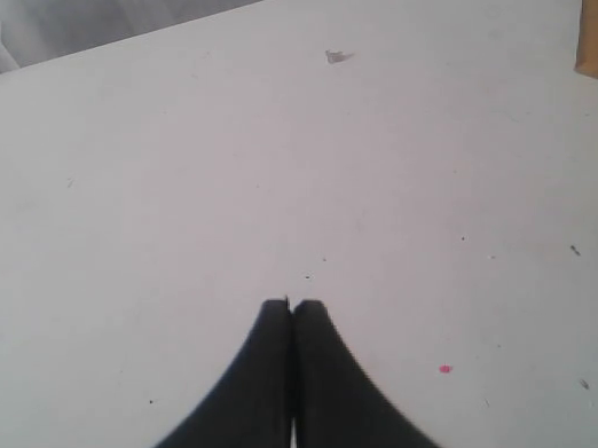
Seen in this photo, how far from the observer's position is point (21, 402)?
11.89 inches

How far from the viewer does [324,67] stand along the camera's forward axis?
50.1 centimetres

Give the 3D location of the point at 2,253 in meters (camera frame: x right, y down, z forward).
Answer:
(-0.215, 0.021, 0.410)

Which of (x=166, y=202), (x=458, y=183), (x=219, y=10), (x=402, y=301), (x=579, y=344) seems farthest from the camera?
(x=219, y=10)

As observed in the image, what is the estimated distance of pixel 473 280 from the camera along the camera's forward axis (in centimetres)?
28.6

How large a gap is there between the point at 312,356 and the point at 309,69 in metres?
0.443

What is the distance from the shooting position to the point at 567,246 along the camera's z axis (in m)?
0.286

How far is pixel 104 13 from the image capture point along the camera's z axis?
2.352 feet

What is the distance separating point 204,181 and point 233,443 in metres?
0.354

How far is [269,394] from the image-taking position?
0.082 m

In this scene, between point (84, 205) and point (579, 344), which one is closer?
point (579, 344)

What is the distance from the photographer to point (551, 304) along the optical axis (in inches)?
10.44

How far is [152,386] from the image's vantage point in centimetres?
28.8

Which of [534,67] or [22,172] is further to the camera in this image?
[22,172]

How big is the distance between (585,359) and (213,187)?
0.257 m

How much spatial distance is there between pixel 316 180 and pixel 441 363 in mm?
161

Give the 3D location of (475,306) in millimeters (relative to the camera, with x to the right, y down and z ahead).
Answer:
(84, 39, 274)

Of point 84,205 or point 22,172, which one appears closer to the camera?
point 84,205

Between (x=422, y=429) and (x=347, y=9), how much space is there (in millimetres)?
467

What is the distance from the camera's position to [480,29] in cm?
47.7

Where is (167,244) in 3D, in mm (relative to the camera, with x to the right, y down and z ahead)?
(-86, 13, 370)

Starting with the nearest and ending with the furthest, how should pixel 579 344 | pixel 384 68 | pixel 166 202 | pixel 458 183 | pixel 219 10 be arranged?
1. pixel 579 344
2. pixel 458 183
3. pixel 166 202
4. pixel 384 68
5. pixel 219 10

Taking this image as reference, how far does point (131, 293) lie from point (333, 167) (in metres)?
0.155
